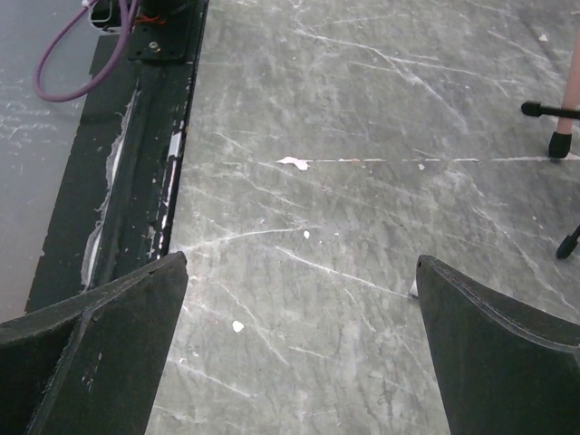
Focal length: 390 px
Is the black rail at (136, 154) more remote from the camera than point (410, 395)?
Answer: Yes
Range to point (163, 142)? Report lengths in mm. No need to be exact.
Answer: 441
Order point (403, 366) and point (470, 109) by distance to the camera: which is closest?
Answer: point (403, 366)
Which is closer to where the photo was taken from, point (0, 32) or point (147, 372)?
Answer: point (147, 372)
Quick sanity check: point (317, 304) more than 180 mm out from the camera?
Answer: Yes
